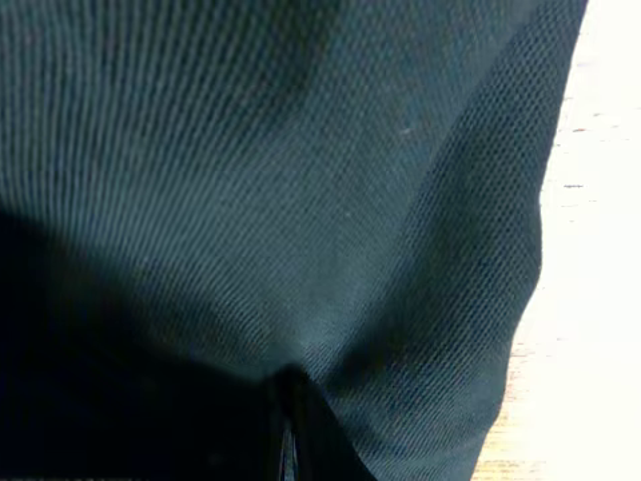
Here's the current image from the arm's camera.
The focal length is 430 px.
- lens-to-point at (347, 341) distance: 10 centimeters
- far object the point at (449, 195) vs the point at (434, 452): The point at (434, 452)
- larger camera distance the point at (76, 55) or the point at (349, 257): The point at (349, 257)
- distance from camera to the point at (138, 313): 9 centimeters
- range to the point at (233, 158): 7 centimeters
